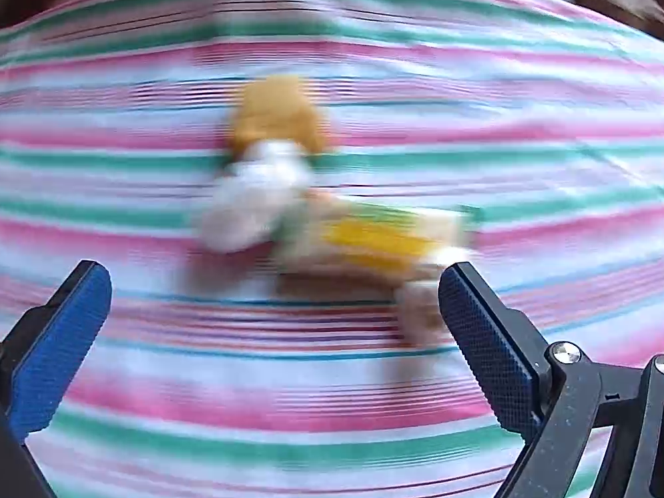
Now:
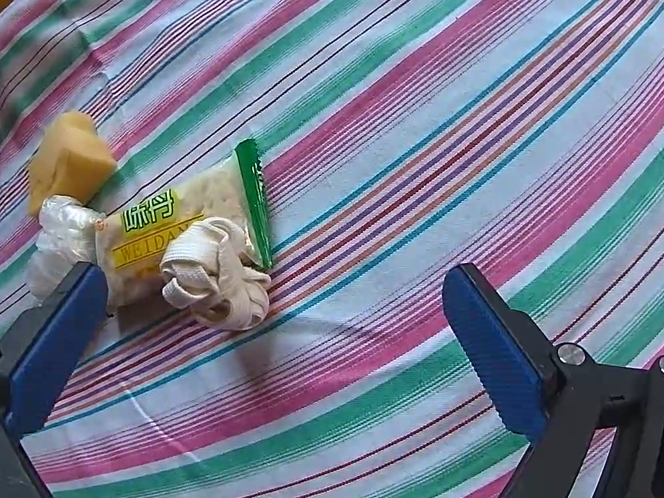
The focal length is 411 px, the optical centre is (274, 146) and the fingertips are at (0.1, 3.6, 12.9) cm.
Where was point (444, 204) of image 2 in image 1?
[578, 320]
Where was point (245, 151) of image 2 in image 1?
[461, 213]
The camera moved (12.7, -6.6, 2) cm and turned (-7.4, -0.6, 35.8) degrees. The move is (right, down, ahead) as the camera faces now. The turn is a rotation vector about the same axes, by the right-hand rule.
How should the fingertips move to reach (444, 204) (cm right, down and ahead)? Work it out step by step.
Same point in image 1: (578, 320)
Lens distortion: too large to triangulate
Estimated depth: about 16.3 cm
Right of the camera: about 7.2 cm
Down from the camera: about 2.5 cm
Offset = (right, down, depth) - fingertips = (7.2, 2.5, 16.3) - (0.1, 3.6, 12.9) = (7.1, -1.1, 3.4) cm
Would the fingertips close on that exact spot? no
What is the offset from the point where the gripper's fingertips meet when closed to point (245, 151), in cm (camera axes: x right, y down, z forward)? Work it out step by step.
Same point in image 1: (461, 213)
Lens distortion: too large to triangulate
Estimated depth: about 20.1 cm
Right of the camera = (x - centre x) * depth / focal length = (245 - 274) * 20.1 / 411 = -1.4 cm
Down from the camera = (y - centre y) * depth / focal length = (151 - 146) * 20.1 / 411 = 0.2 cm
Offset = (right, down, depth) - fingertips = (-1.4, 0.2, 20.1) - (0.1, 3.6, 12.9) = (-1.5, -3.4, 7.2) cm
Would the fingertips close on that exact spot? no
